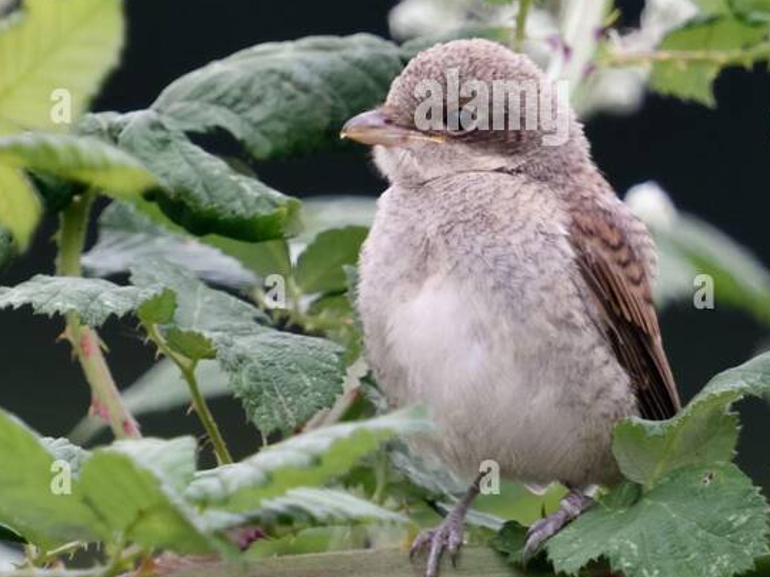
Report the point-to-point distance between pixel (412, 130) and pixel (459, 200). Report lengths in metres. 0.02 meters
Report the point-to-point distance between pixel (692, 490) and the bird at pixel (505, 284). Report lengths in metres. 0.14 meters
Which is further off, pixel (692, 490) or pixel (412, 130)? Pixel (412, 130)
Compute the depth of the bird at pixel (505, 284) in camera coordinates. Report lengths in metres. 0.68 meters
